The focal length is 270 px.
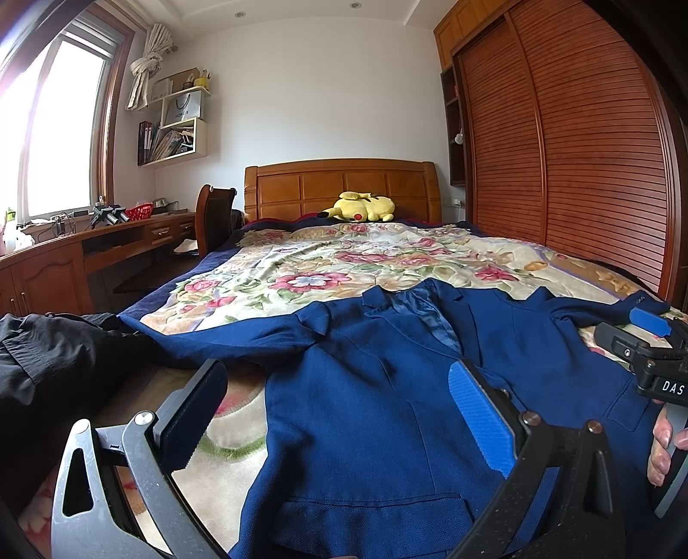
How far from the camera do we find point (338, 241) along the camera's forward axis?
1387 mm

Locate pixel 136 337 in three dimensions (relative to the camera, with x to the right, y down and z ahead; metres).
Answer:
(-0.252, 0.060, 0.261)

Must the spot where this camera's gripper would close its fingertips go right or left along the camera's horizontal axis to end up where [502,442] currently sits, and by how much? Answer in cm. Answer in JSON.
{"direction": "right", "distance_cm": 5.2}

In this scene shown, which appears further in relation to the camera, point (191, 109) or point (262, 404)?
point (191, 109)

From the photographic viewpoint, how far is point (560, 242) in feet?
2.763

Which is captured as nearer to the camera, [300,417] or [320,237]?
[300,417]

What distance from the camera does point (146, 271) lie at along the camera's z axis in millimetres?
1238

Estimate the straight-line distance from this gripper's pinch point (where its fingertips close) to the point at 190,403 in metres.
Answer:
0.075

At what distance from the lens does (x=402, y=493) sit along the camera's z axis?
14.3cm

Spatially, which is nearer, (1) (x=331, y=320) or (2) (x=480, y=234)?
(1) (x=331, y=320)

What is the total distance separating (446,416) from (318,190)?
1793 millimetres

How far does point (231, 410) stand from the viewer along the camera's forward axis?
247mm

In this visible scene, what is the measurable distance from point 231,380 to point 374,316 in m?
0.257

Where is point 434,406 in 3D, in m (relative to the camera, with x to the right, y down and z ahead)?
(0.096, 0.115, 0.231)

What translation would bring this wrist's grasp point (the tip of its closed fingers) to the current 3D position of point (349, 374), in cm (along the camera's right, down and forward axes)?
(1.4, 5.7, 14.5)

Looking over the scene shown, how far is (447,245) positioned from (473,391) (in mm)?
1180

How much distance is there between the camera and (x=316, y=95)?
5.372ft

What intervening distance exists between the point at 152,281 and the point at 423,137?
81.62 inches

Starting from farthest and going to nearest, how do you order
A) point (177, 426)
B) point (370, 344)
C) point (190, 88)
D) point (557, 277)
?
point (190, 88), point (557, 277), point (370, 344), point (177, 426)

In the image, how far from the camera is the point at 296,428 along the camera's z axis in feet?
0.713

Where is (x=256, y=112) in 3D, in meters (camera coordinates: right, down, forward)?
(-0.620, -1.367, 1.651)

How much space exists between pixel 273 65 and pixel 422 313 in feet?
7.288

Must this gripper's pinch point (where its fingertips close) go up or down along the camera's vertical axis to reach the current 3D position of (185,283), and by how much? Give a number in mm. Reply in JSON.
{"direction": "up", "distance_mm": 54}

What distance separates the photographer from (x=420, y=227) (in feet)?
5.453

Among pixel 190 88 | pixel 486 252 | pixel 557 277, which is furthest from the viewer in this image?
pixel 190 88

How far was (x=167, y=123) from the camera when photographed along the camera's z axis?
4.695ft

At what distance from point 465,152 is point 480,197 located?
13.05 inches
